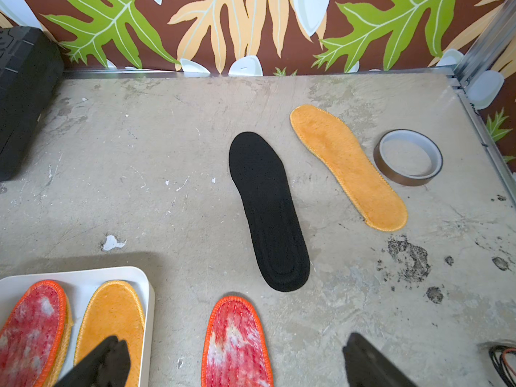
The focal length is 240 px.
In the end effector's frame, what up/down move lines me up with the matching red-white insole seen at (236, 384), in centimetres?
17 down

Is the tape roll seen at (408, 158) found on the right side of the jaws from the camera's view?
yes

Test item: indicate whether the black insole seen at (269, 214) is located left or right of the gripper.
right

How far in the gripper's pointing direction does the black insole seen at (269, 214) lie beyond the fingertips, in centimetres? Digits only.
23

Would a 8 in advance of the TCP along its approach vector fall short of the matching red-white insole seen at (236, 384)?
no

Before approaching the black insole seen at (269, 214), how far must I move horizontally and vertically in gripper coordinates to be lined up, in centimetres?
5 right, then 7 down

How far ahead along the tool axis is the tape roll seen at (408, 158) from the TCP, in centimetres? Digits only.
30

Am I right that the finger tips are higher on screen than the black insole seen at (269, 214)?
no

